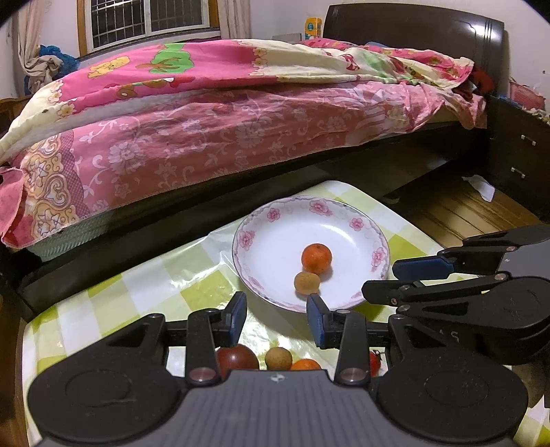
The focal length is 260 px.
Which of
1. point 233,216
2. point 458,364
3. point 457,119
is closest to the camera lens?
point 458,364

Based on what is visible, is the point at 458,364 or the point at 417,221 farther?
the point at 417,221

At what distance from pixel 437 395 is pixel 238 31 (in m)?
3.01

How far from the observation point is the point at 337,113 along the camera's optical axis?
38.4cm

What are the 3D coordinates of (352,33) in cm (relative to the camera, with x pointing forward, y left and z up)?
(155.1, -63.8, 170.7)

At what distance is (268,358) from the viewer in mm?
209

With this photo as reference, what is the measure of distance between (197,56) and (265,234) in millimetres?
310

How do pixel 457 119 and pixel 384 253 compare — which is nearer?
pixel 384 253

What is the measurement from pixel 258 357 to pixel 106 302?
0.20 m

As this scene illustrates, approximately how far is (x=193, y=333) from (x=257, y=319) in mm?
182

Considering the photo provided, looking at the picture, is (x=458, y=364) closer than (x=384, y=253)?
Yes

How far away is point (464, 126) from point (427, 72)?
305 millimetres

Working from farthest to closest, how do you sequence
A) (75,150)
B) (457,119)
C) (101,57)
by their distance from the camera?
(101,57), (457,119), (75,150)

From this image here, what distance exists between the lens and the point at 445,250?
0.17 metres

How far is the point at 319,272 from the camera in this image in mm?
282

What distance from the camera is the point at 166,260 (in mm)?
302

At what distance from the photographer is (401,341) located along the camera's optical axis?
0.07 meters

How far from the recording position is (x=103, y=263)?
0.888 feet

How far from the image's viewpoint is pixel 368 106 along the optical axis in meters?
0.42

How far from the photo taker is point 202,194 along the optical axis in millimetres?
327

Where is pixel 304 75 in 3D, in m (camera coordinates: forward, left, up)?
(0.369, -0.048, 0.278)

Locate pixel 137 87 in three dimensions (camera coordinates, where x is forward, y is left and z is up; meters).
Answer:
(0.242, 0.172, 0.187)

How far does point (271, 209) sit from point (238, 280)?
0.350 ft
